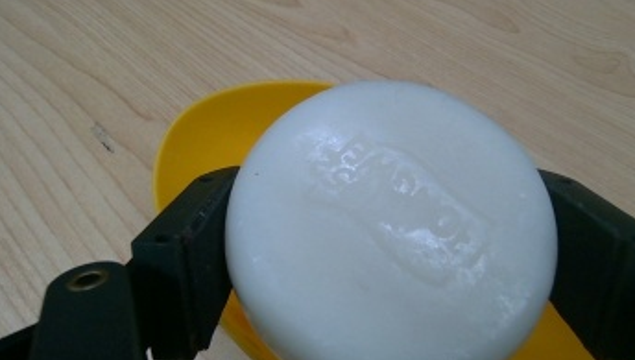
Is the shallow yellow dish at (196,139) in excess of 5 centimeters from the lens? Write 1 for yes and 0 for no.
1
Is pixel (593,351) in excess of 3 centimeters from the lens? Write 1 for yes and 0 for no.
1
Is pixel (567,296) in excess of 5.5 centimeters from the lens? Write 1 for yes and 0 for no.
1
